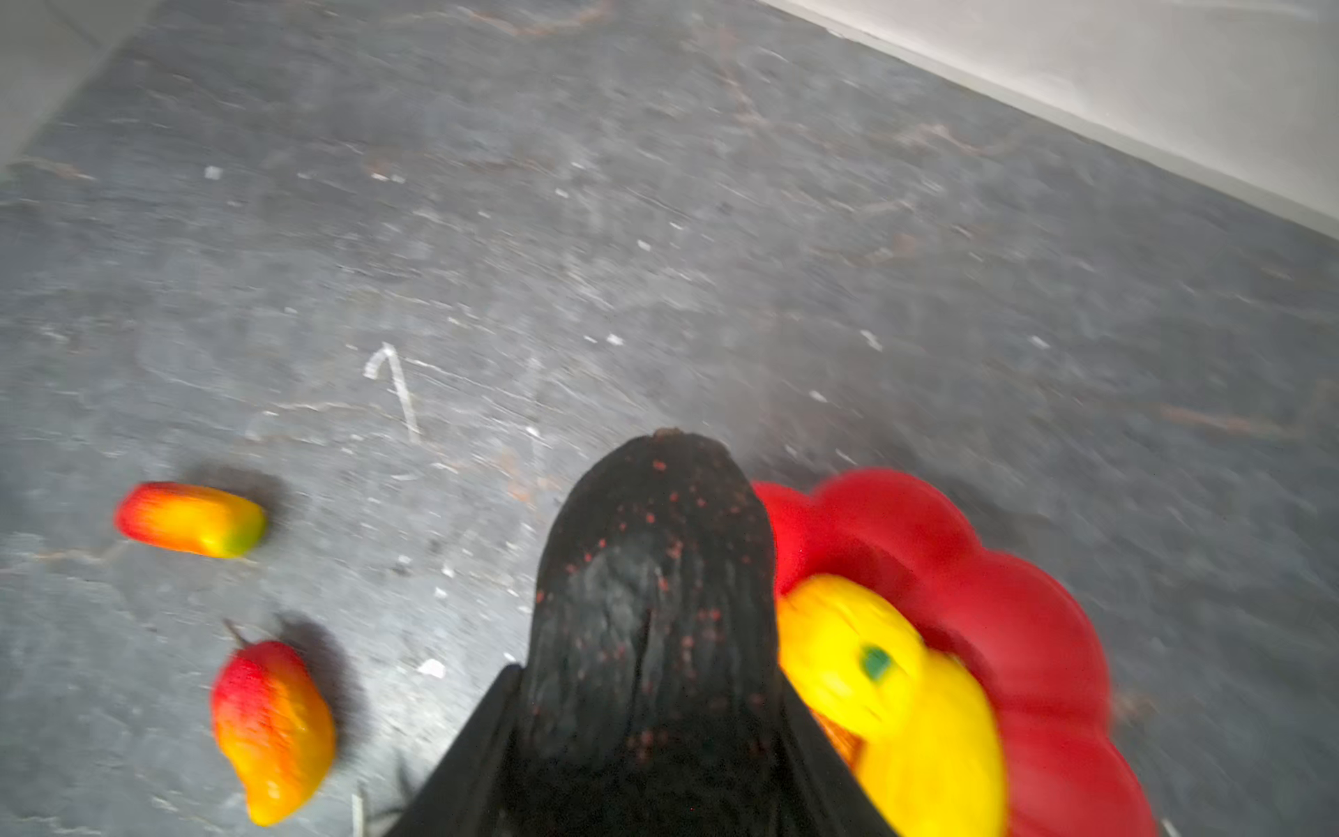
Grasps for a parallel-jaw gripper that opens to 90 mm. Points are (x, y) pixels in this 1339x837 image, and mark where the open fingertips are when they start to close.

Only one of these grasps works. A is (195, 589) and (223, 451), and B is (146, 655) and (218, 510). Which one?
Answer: A

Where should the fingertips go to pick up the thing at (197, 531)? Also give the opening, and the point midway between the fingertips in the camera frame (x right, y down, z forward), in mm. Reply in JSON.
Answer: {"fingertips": [[194, 569], [227, 470]], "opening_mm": 56, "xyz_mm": [-268, 59, 285]}

